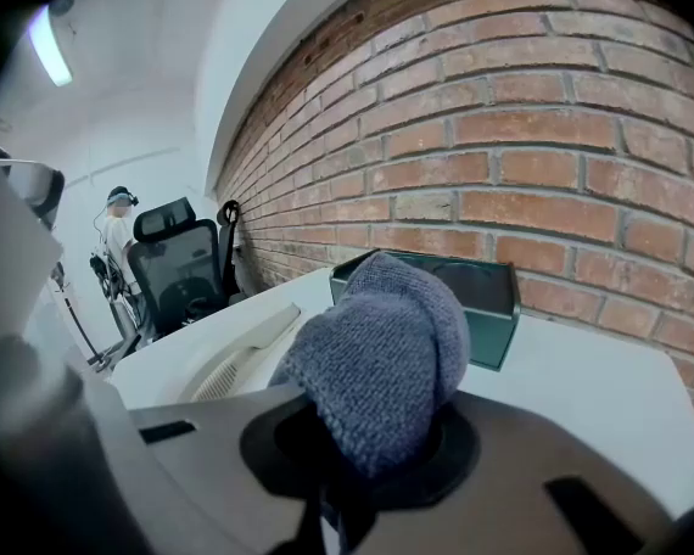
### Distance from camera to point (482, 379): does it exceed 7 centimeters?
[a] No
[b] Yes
[b]

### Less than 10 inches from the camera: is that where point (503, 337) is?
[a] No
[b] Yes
[b]

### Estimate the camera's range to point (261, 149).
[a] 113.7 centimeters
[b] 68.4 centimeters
[b]

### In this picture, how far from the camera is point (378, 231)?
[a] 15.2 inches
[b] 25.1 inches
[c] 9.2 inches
[a]

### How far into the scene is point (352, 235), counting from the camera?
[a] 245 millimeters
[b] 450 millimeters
[b]

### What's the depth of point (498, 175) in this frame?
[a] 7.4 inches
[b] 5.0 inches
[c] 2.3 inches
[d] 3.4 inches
[a]

